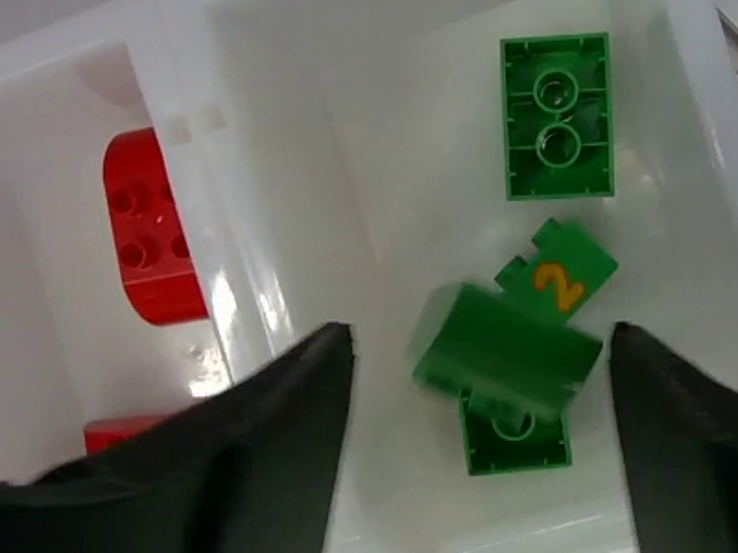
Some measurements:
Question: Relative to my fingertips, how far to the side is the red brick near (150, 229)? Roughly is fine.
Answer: left by 10 cm

